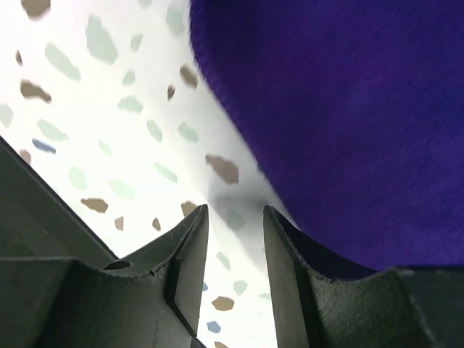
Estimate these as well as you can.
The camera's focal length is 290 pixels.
Prompt: What distance lies between the purple towel at (341,90) and the tips of the gripper?
Response: Approx. 7.7cm.

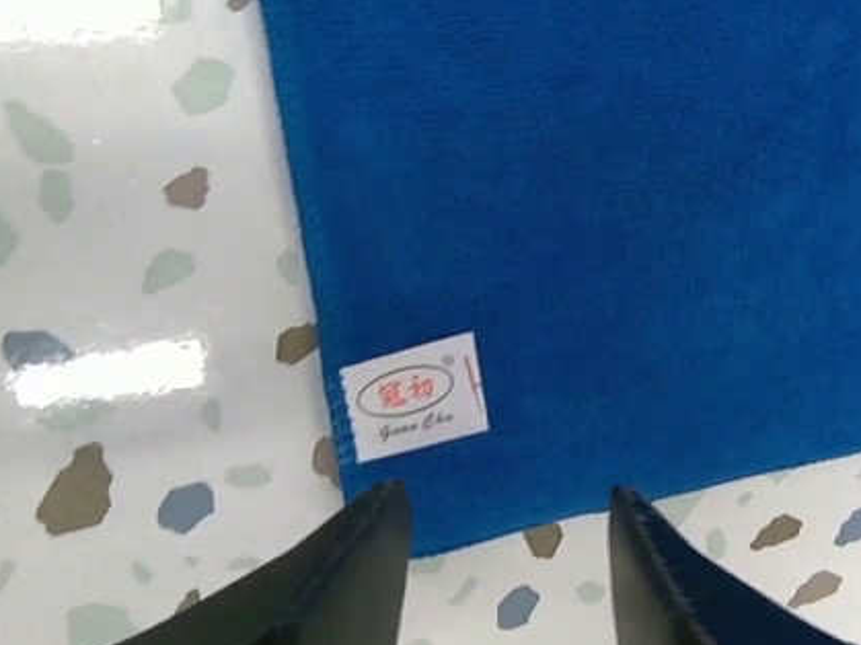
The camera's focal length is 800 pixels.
Prompt: What distance lies between the blue cloth at (779,165) and the tips of the gripper?
Response: Approx. 12.9cm.

